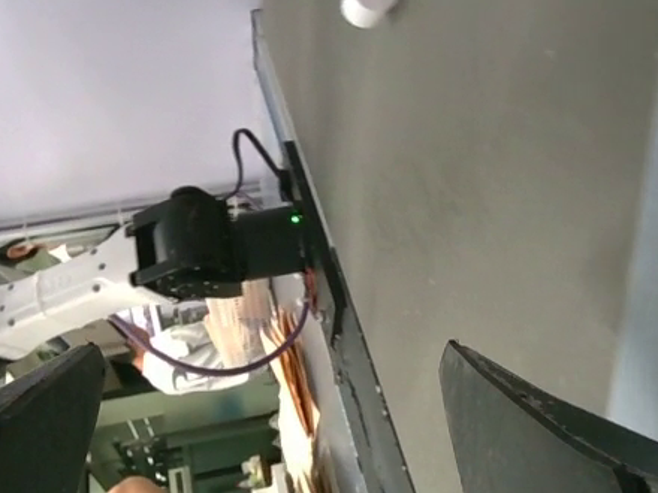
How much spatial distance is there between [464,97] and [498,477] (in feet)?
0.465

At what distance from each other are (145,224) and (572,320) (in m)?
0.396

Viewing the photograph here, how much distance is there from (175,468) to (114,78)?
5.407 m

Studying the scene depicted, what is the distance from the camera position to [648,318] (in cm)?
13.9

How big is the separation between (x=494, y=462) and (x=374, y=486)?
357 millimetres

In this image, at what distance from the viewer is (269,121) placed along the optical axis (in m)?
0.685

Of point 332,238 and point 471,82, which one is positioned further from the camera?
point 332,238

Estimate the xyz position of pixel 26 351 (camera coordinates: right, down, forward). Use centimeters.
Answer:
(-29.8, 10.3, 55.0)

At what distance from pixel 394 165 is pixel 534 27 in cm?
13.9

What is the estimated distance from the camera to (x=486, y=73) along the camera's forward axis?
0.195 m

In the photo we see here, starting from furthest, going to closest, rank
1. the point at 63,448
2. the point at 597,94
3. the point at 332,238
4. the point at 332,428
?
the point at 332,428 > the point at 332,238 > the point at 597,94 > the point at 63,448

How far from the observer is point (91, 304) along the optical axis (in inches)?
19.79

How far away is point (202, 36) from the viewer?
69.1 cm

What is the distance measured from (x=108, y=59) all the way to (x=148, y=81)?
0.180ft

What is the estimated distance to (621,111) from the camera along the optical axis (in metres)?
0.138

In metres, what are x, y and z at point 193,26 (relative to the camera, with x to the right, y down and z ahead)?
(-0.157, -0.254, 0.678)

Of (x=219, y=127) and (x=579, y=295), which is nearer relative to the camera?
(x=579, y=295)

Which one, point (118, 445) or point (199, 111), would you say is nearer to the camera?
point (199, 111)

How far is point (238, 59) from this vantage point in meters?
0.728

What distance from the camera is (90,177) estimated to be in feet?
2.638

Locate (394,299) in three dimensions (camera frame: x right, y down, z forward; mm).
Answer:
(37, 31, 339)

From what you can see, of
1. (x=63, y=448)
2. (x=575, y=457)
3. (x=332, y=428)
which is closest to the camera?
(x=575, y=457)

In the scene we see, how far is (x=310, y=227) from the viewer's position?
1.678ft
